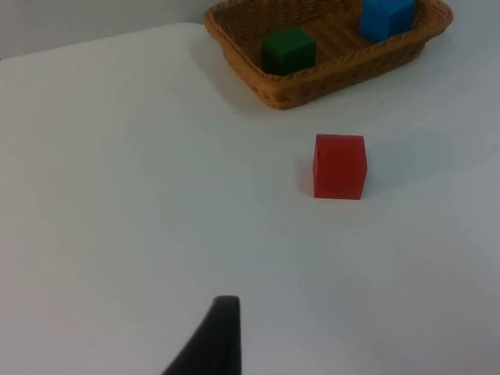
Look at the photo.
Measured across, the red cube at pixel column 338, row 167 comes to 2.1 in.
The actual distance between the red cube at pixel column 338, row 167 and the basket at pixel column 329, row 81 is close to 6.4 in.
Looking at the red cube at pixel column 338, row 167 and the basket at pixel column 329, row 81, the camera sits closer to the red cube.
